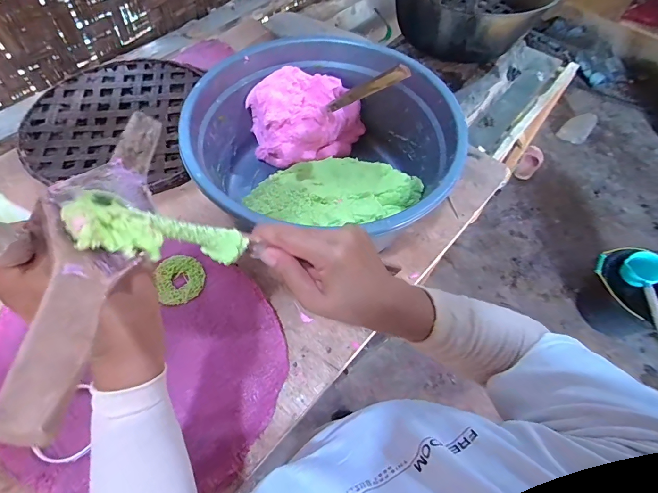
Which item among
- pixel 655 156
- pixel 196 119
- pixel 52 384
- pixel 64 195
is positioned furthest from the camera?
pixel 655 156

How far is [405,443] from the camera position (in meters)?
0.299

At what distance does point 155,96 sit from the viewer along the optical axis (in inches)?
30.27

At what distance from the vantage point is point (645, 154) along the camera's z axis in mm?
2111

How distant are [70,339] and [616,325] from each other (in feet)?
6.172

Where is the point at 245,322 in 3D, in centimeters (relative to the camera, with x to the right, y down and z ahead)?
(-12.5, 11.1, 53.5)

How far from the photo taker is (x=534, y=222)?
185.1cm

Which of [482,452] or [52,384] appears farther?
[482,452]

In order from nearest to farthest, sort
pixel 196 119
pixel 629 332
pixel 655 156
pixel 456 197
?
pixel 196 119
pixel 456 197
pixel 629 332
pixel 655 156

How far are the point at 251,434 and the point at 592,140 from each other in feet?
7.626

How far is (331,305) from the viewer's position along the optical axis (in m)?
0.283

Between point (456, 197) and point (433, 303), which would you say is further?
point (456, 197)

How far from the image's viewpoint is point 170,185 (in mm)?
661

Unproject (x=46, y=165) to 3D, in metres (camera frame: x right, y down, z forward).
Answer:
(-0.517, -0.148, 0.639)

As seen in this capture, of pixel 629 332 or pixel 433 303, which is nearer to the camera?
pixel 433 303

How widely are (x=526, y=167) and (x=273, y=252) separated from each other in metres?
2.016

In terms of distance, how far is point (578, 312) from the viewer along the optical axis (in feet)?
5.265

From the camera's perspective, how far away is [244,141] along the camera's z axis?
717mm

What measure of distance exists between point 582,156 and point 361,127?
1.857m

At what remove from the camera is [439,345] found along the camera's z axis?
32.9 cm

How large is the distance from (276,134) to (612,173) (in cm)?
205.0

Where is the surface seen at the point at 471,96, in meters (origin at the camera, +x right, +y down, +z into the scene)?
(0.417, -0.444, 1.128)

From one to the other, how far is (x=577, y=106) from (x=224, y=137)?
244.0 centimetres
